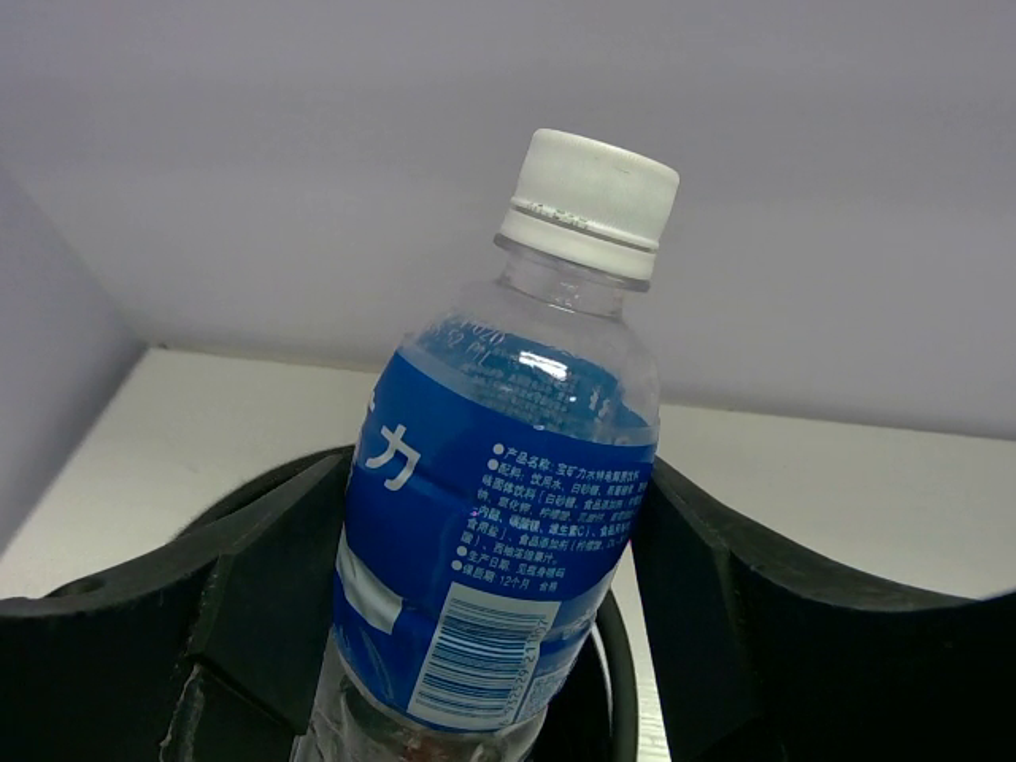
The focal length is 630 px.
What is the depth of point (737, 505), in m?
0.500
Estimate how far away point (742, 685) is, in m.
0.074
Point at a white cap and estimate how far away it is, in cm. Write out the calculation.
Position in the image: (591, 202)
Edge pixels: (520, 180), (662, 227)
Size in pixels = √((662 - 520)² + (227 - 180)²) = 150 px
Physical size ≈ 2.8 cm
Distance from the camera = focal length × physical size / size in pixels = 630 × 2.8 / 150 = 11.8 cm
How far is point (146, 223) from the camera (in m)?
0.549
